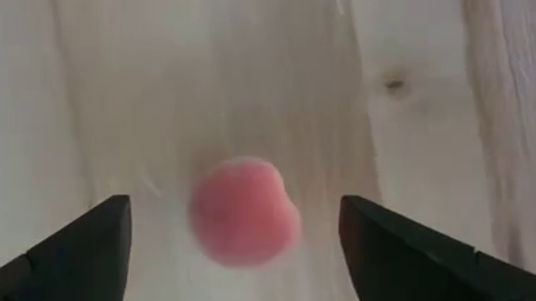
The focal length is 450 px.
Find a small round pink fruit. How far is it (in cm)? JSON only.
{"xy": [245, 211], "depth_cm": 13.3}
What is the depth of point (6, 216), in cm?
15.1
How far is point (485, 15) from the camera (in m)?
0.132
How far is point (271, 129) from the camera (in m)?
0.141
